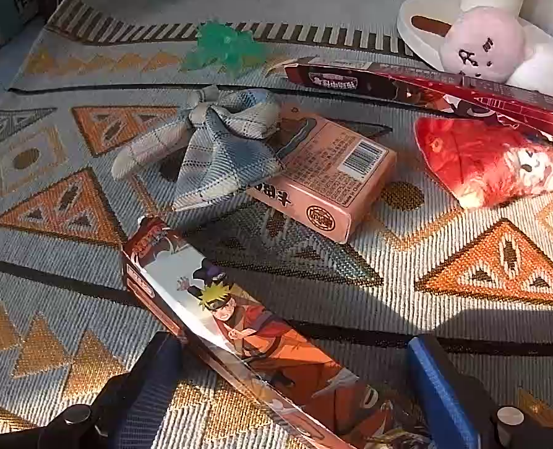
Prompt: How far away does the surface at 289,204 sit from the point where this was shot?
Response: The depth is 5.6 inches.

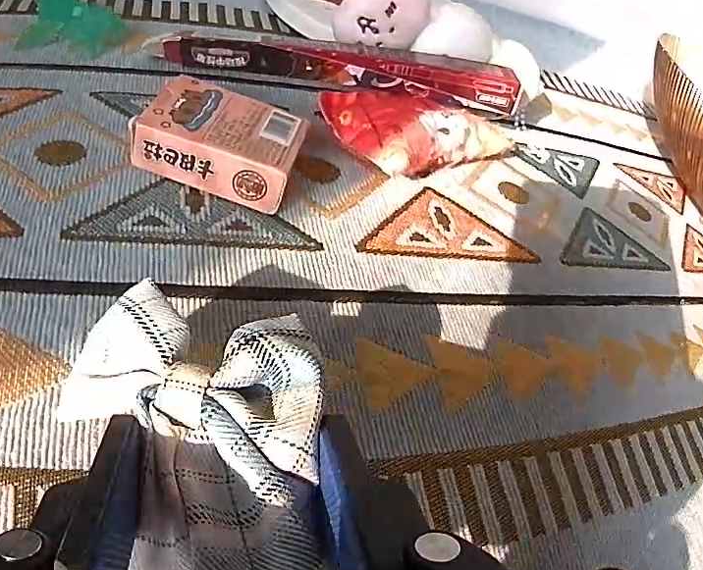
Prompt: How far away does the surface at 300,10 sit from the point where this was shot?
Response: The depth is 12.1 inches.

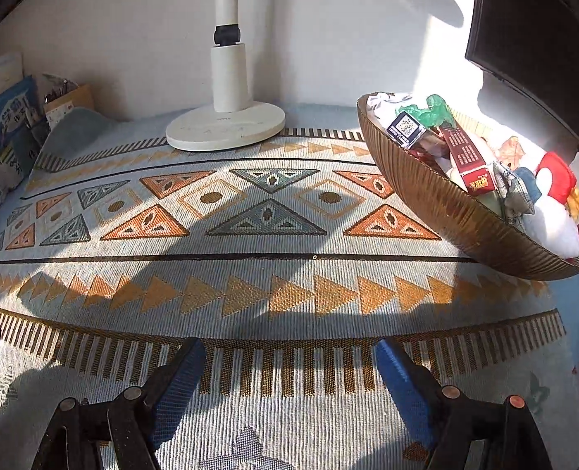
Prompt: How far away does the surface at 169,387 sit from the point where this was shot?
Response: The depth is 2.5 inches.

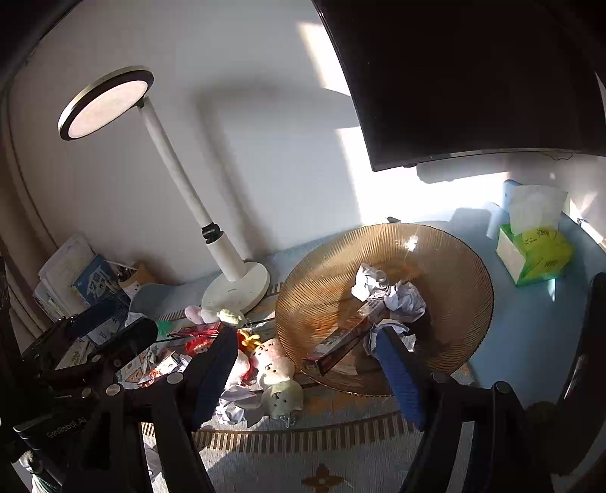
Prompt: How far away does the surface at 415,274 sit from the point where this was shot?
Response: The depth is 13.3 inches.

